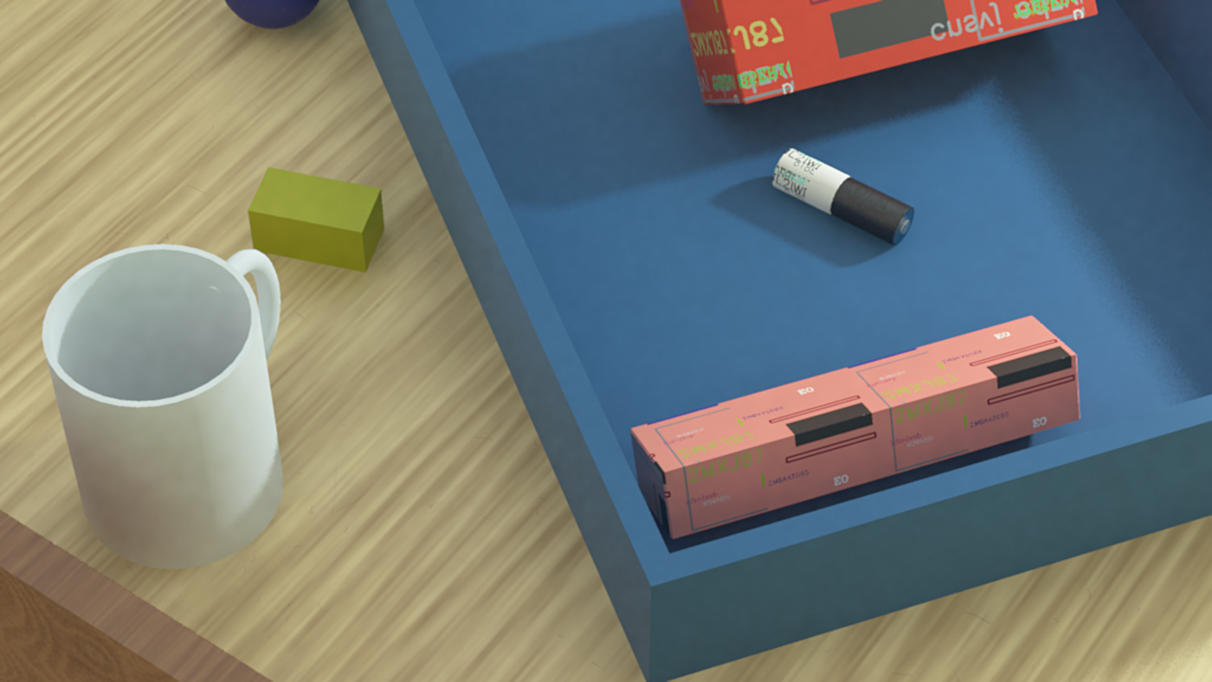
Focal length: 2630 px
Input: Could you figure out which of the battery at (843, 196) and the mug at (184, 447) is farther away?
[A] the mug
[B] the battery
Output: B
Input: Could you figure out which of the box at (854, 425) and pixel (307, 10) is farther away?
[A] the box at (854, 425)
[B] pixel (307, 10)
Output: B
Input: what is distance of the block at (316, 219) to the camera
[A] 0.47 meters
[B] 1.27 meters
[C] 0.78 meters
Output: B
